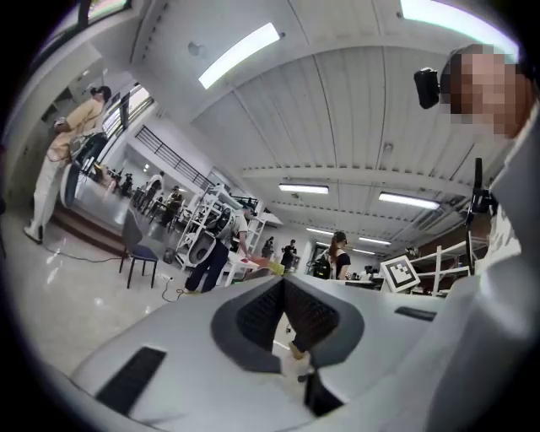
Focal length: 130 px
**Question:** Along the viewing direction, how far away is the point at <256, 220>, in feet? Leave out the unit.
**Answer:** 13.4

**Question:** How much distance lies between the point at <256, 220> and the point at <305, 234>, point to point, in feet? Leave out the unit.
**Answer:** 6.8

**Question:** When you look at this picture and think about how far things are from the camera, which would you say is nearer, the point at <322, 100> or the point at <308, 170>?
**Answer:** point at <322, 100>

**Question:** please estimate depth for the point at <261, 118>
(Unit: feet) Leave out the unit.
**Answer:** 5.9

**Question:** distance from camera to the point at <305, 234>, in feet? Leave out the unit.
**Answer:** 16.2

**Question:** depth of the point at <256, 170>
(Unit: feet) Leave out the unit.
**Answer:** 10.5

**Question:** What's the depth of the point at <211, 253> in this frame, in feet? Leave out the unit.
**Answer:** 5.1

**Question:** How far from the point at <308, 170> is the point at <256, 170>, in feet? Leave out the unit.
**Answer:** 4.6

